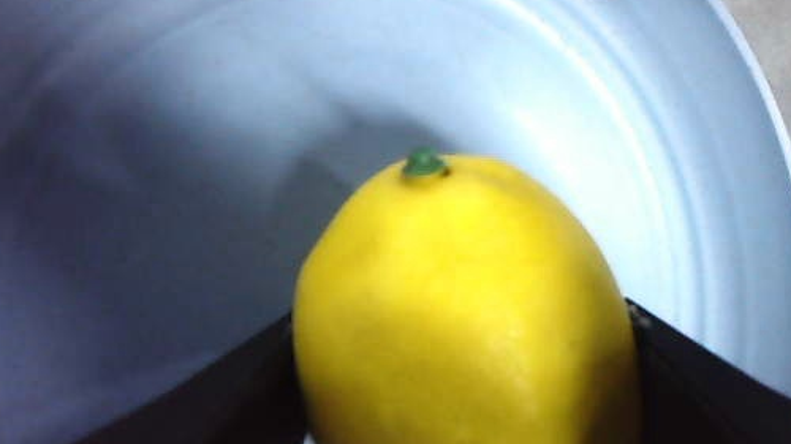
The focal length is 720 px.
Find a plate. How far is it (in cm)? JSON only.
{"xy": [225, 3], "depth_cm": 15.5}
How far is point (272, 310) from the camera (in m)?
0.164
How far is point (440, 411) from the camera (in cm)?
10.1
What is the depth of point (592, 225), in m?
0.183
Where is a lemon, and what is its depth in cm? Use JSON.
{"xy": [467, 368], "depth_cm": 10.0}
